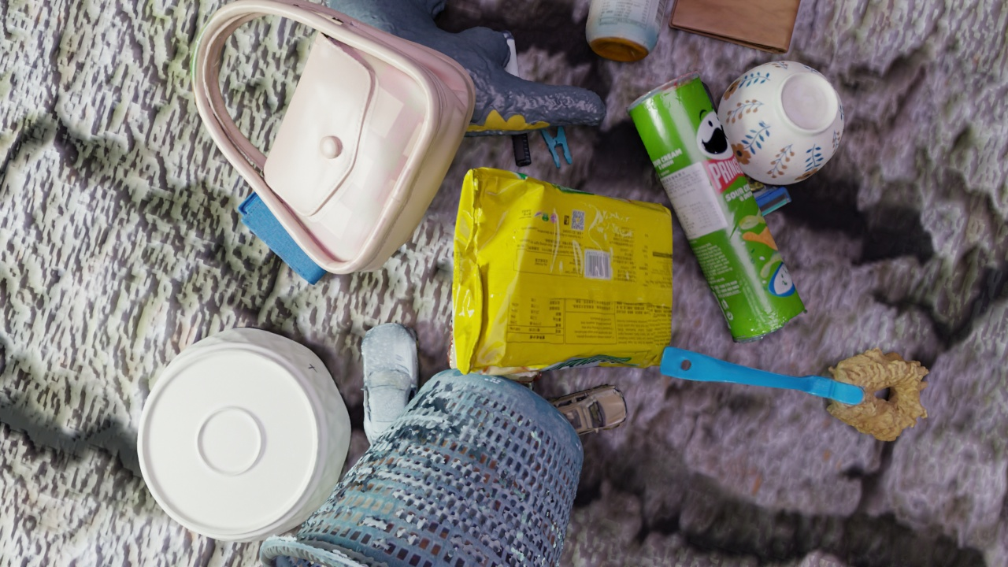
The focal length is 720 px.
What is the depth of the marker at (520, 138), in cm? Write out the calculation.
Opposite edges: (505, 31), (523, 166)
Actual span across the line of sight: about 13.1 cm
Span in pixels = sqrt((523 - 505)^2 + (166 - 31)^2) = 136 px
Depth = focal length * actual span / span in pixels = 720 * 13.1 / 136 = 69.4 cm
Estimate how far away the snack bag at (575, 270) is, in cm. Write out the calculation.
Opposite edges: (453, 270), (672, 270)
Actual span across the line of sight: about 18.1 cm
Span in pixels = 672 - 453 = 219 px
Depth = focal length * actual span / span in pixels = 720 * 18.1 / 219 = 59.5 cm
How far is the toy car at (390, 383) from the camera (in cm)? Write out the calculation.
Opposite edges: (369, 329), (372, 443)
Actual span across the line of sight: about 10.8 cm
Span in pixels = sqrt((372 - 369)^2 + (443 - 329)^2) = 114 px
Depth = focal length * actual span / span in pixels = 720 * 10.8 / 114 = 68.2 cm
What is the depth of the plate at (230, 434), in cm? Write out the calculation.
Opposite edges: (138, 434), (351, 434)
Actual span across the line of sight: about 20.2 cm
Span in pixels = 351 - 138 = 213 px
Depth = focal length * actual span / span in pixels = 720 * 20.2 / 213 = 68.3 cm
